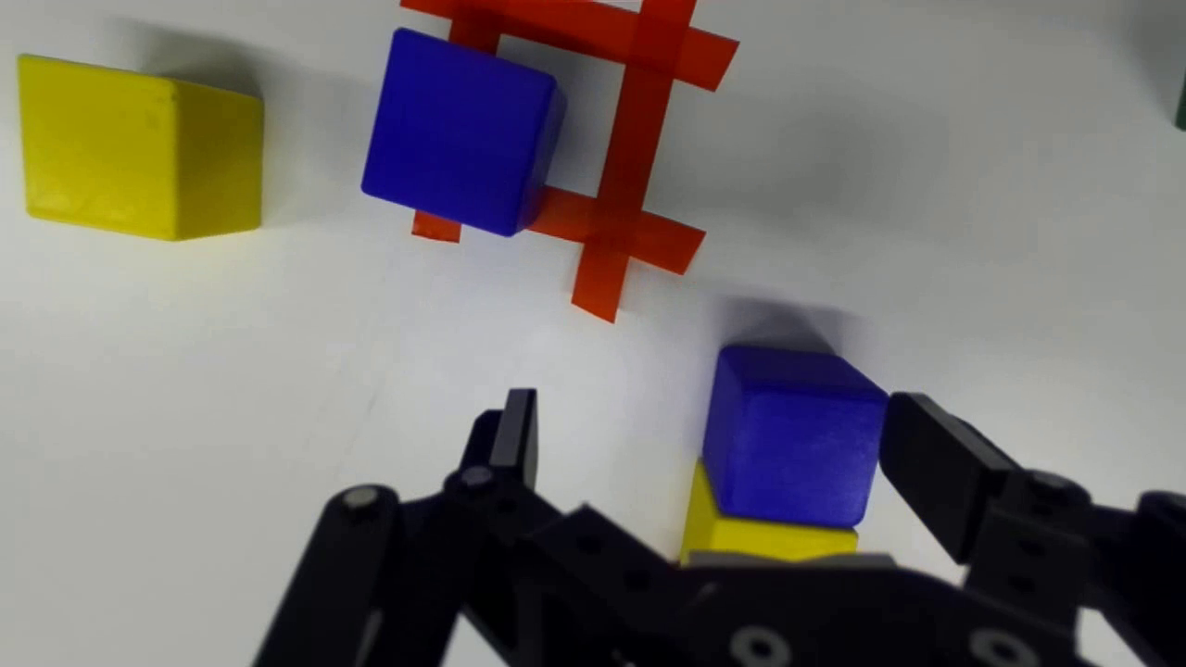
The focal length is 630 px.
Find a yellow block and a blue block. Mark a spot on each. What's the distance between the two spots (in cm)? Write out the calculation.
Yellow block: at (142, 142), depth ≈ 19.4 cm
Blue block: at (471, 109), depth ≈ 18.7 cm
Offset in the image plane ≈ 10.2 cm
Depth offset = 19.4 - 18.7 = 0.7 cm
Straight-line distance = sqrt(offset in the image plane^2 + depth offset^2) = sqrt(10.2^2 + 0.7^2) = 10.2 cm
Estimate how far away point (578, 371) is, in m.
0.258
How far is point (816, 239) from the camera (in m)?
0.241
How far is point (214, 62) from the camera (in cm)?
23.5
